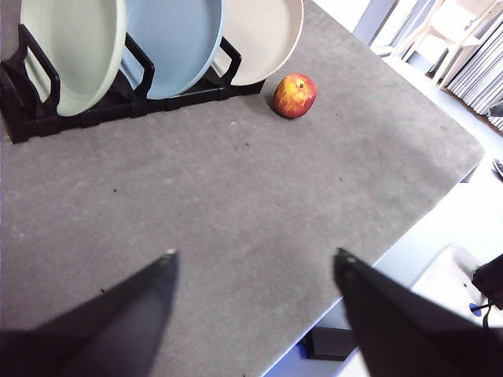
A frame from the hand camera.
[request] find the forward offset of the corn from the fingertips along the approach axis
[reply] I don't see the corn anywhere in the frame.
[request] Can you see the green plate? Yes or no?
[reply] Yes.
